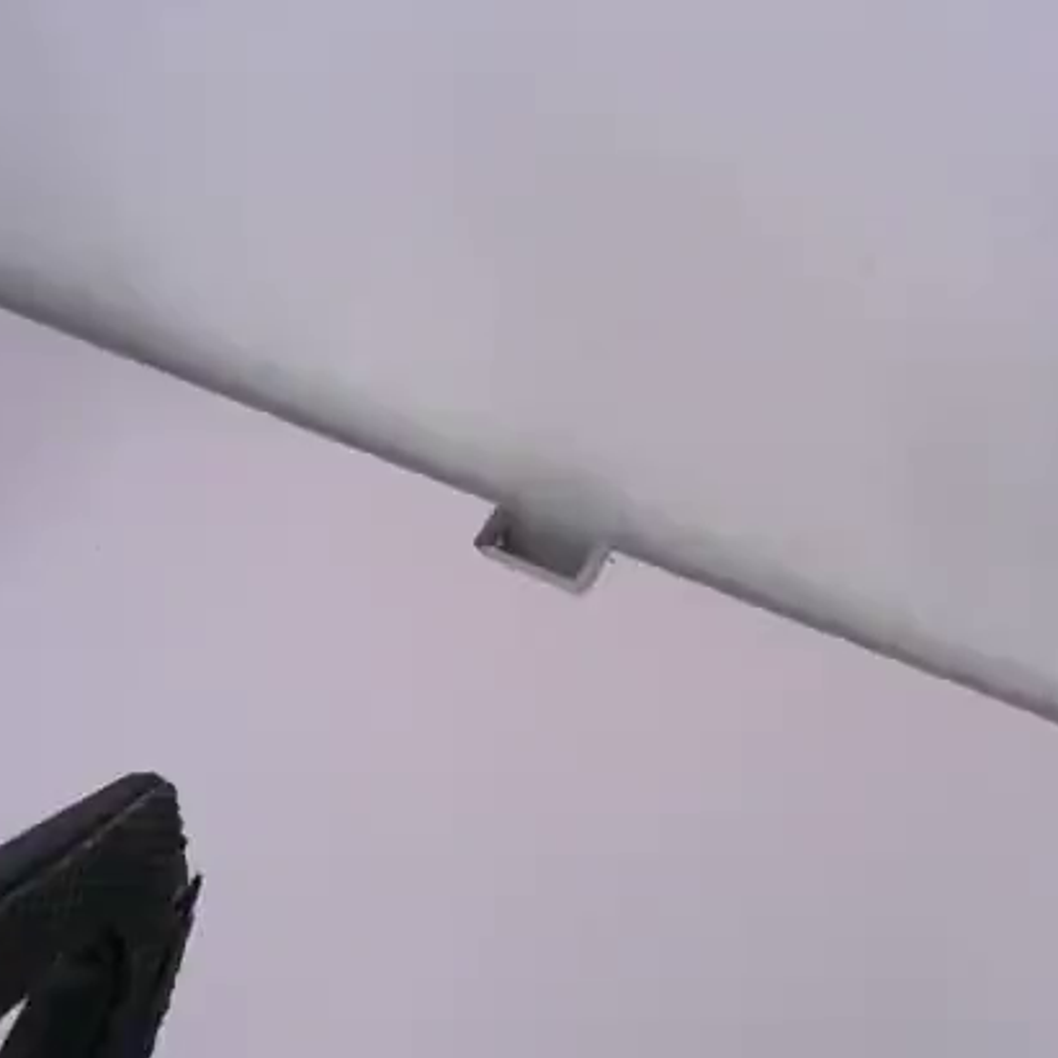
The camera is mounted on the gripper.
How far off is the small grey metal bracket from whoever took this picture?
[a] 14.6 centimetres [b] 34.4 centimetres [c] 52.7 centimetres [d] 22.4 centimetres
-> c
